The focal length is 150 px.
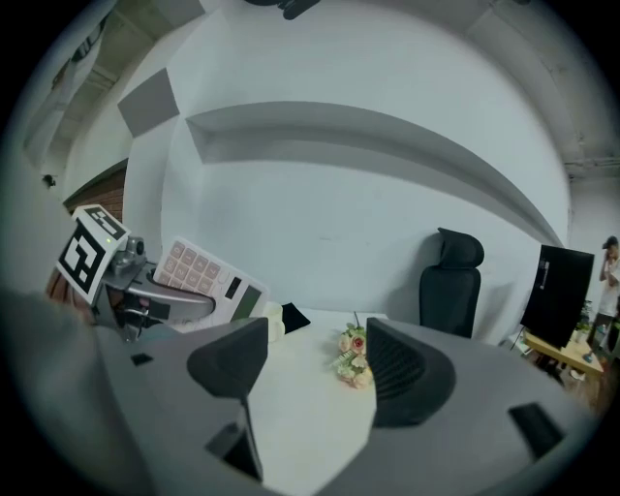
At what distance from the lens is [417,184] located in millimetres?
523

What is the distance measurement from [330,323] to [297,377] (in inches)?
9.56

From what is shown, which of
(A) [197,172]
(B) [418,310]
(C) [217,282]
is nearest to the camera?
(C) [217,282]

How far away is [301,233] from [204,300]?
0.445 meters

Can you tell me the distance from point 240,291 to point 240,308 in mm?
23

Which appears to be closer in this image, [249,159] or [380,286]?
[249,159]

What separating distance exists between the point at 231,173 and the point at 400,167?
71.0 cm

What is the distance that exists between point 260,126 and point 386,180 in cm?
56.1

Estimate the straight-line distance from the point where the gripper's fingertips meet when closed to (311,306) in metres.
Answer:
0.546

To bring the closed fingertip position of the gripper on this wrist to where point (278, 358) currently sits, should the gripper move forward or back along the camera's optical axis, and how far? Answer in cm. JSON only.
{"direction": "forward", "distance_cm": 21.0}

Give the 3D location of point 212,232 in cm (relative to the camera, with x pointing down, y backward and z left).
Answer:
(-5.8, -57.0, 44.6)

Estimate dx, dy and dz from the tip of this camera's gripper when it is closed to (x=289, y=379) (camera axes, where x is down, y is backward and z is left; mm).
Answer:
(252, -157, 49)

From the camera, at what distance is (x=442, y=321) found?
421mm

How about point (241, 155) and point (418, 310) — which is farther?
point (418, 310)

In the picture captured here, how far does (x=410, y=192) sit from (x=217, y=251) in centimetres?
87.2

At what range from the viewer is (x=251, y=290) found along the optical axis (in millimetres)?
179

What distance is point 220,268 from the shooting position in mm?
168

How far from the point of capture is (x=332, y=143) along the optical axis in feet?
1.658

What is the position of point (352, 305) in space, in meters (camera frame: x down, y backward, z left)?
(0.264, -0.609, -0.171)

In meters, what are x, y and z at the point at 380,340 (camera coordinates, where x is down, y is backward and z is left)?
(0.056, -0.073, -0.039)

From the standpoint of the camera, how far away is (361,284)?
23.46 inches

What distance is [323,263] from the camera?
0.585m

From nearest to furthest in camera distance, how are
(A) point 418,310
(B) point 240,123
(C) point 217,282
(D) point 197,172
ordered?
1. (C) point 217,282
2. (B) point 240,123
3. (D) point 197,172
4. (A) point 418,310

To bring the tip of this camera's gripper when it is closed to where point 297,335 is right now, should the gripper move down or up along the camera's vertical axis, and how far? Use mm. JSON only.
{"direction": "down", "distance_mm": 227}

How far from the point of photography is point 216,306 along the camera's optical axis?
15.9 cm

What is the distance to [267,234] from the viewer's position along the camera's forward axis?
57.0 centimetres

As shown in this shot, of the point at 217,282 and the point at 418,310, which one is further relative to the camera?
the point at 418,310
